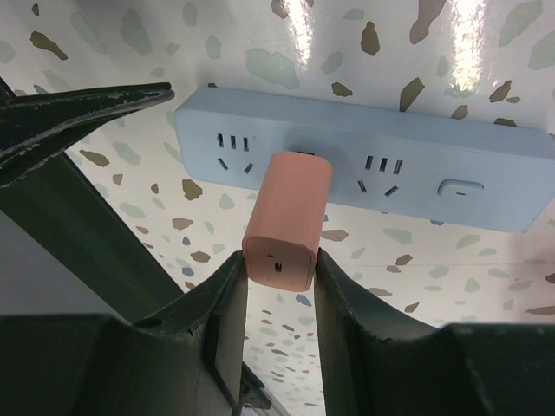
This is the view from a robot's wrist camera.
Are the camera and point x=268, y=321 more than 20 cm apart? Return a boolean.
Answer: True
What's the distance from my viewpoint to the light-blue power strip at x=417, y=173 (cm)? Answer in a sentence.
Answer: The light-blue power strip at x=417, y=173 has a depth from the camera of 15.1 cm.
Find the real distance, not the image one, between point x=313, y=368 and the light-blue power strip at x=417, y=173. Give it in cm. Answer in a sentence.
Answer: In the real scene, point x=313, y=368 and the light-blue power strip at x=417, y=173 are separated by 33.1 cm, point to point.
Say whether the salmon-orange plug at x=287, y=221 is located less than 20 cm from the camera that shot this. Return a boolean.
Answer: True
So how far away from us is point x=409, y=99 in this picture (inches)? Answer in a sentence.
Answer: Along the camera's viewing axis, point x=409, y=99 is 6.1 in out.
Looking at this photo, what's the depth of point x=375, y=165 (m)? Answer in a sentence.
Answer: Point x=375, y=165 has a depth from the camera of 0.153 m.
